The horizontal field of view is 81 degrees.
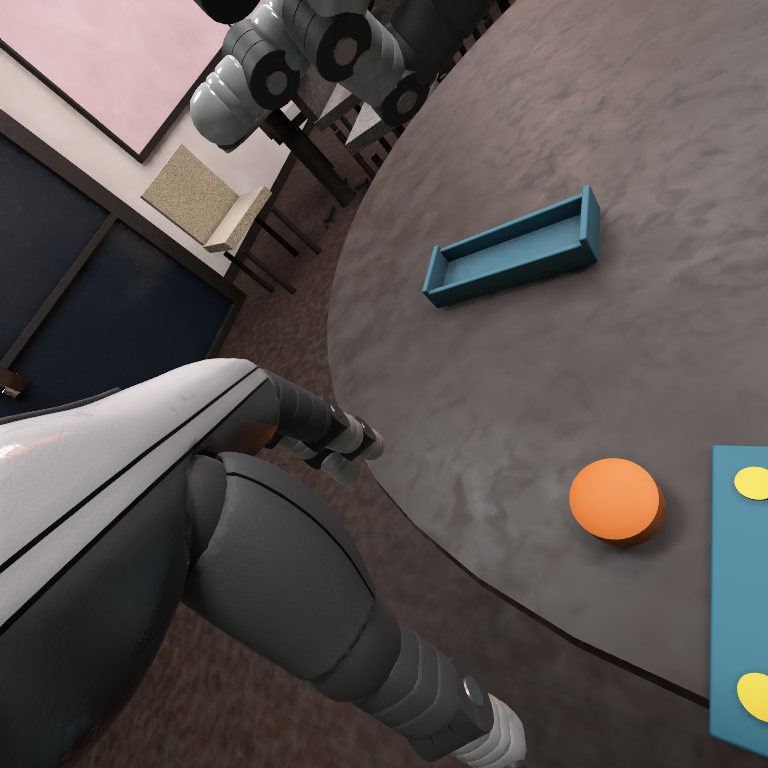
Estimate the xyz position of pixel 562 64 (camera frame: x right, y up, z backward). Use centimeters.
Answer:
(26.3, 47.0, -66.2)

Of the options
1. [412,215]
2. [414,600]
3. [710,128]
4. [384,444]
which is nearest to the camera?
[384,444]

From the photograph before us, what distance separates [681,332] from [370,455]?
0.940ft

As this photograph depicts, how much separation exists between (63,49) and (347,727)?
4253 mm

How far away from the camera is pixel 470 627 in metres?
1.118

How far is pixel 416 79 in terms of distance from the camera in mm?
119

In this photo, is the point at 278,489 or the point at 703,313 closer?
the point at 278,489

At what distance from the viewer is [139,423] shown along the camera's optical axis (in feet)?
0.249

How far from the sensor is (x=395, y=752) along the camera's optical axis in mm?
1082

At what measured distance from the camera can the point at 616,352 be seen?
14.75 inches

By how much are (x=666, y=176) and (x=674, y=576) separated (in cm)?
36.8

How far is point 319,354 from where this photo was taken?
228.3 cm

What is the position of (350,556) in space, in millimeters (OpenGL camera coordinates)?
(-7, -35, -91)

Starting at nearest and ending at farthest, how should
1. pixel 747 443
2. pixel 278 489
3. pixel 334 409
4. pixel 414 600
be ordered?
pixel 278 489 < pixel 334 409 < pixel 747 443 < pixel 414 600

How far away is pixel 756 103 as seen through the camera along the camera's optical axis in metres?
0.410

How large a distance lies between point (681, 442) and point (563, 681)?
2.869 ft

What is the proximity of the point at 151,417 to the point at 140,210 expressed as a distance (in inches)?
155.38

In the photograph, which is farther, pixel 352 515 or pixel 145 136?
pixel 145 136

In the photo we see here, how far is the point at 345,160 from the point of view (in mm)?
3573

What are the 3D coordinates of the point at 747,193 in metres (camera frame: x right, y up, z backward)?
(0.300, 0.157, -0.371)

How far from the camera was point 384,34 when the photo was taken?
0.107 meters

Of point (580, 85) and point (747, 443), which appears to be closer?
point (747, 443)

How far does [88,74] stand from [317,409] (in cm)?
425.2
